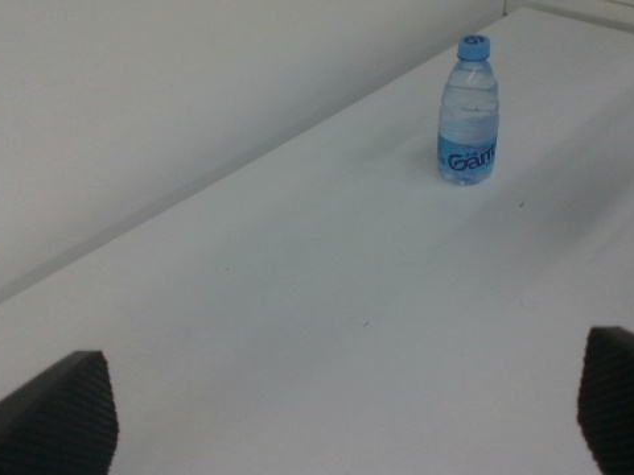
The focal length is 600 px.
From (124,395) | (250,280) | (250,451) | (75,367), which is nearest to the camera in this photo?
(75,367)

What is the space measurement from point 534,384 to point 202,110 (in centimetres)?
48.1

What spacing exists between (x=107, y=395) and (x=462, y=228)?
53.9 centimetres

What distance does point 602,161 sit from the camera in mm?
665

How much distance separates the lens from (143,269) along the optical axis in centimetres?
63.7

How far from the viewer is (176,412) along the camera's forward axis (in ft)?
1.676

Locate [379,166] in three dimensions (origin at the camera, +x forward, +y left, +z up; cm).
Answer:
(70.9, -7.5, 8.4)

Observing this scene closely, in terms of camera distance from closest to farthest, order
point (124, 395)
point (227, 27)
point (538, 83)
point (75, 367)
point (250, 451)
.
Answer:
point (75, 367), point (250, 451), point (124, 395), point (227, 27), point (538, 83)

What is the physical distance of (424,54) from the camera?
0.922 metres

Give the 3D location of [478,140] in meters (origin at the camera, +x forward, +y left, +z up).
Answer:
(0.629, -0.171, 0.103)

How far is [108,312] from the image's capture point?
23.67 inches

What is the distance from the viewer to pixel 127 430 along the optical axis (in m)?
0.504

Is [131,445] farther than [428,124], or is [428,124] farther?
[428,124]

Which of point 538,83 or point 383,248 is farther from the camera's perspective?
point 538,83

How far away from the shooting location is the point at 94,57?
0.613m

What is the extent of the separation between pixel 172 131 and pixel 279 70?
0.161 metres

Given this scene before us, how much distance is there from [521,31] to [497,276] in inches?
19.24

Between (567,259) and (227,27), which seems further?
(227,27)

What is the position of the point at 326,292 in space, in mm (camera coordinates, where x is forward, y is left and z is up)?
(583, -10, -54)

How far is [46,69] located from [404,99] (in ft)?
1.432

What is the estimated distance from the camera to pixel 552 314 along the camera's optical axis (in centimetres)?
53.0

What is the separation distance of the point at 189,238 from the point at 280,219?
103 millimetres

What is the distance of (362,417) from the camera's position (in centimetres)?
48.4
